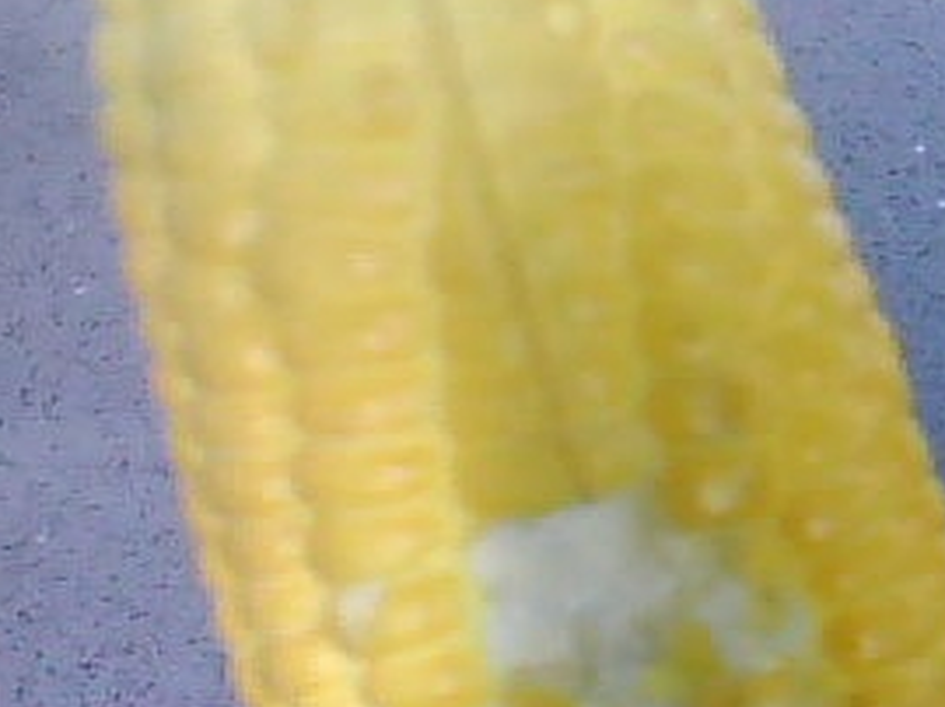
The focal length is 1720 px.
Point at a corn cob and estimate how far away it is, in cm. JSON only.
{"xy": [614, 652], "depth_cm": 9.3}
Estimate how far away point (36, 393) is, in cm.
50.4
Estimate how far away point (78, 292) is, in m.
0.520
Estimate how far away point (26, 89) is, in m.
0.564
